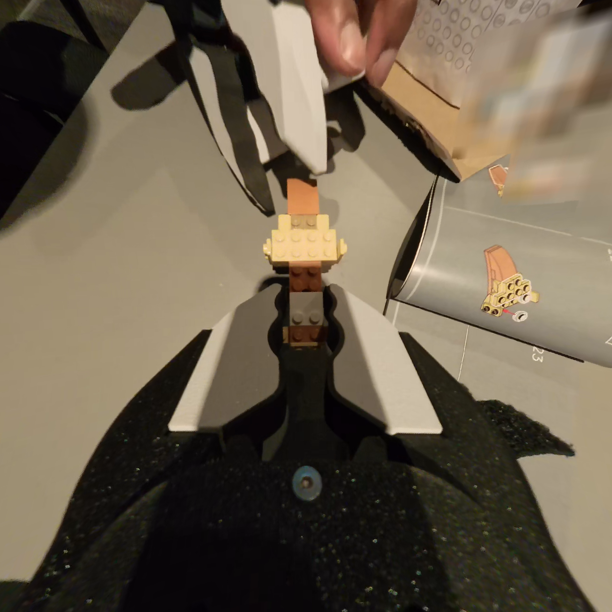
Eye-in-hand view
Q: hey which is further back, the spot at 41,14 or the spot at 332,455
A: the spot at 41,14
